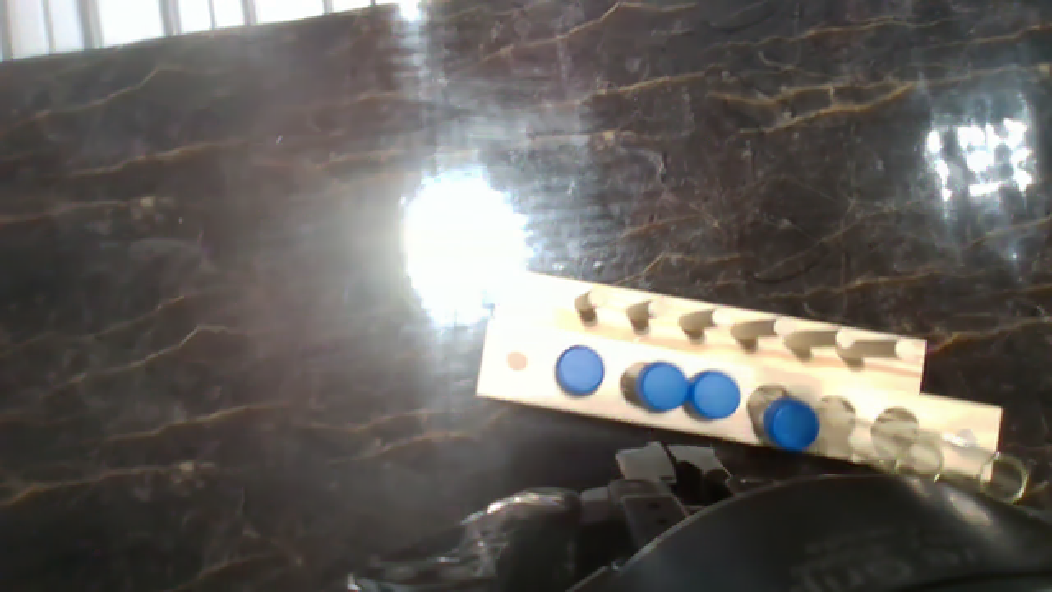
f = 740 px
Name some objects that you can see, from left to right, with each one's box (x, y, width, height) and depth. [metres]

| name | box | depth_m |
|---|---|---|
| blue cap tube | [556, 345, 49, 51] | 0.306 |
| blue cap tube | [625, 362, 64, 51] | 0.307 |
| blue cap tube | [687, 370, 54, 49] | 0.306 |
| blue cap tube | [763, 398, 57, 54] | 0.306 |

